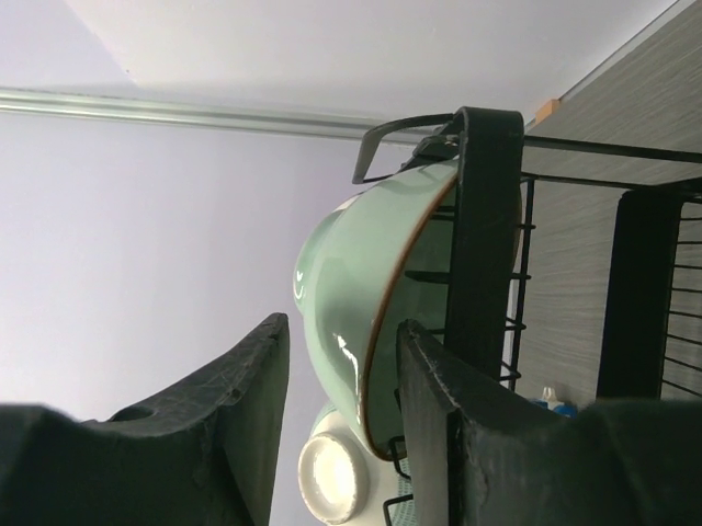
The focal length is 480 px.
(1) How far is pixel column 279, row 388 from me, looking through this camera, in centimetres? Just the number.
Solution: 11.9
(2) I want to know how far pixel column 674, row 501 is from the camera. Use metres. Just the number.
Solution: 0.030
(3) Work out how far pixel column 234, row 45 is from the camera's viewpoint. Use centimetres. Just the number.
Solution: 57.1
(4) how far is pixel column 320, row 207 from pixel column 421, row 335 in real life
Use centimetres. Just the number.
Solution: 68.4
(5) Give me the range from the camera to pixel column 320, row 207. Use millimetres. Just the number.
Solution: 792
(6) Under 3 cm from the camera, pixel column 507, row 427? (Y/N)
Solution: N.
